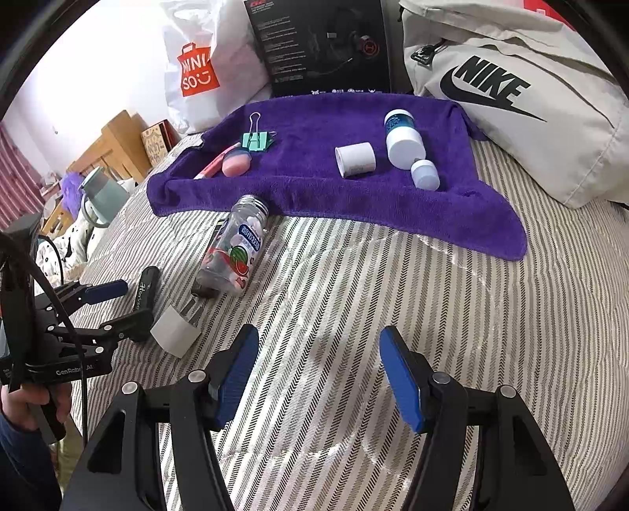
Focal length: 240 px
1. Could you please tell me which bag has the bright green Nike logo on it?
The Nike logo is black, on the pale bag at the upper right.
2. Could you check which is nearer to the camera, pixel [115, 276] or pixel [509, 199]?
Pixel [509, 199].
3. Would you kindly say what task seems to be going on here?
Handheld grippers seem to be used to pick up or sort small items between the striped bedding and a towel.
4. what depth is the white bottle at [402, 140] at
182 millimeters.
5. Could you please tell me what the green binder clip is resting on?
On the purple towel.
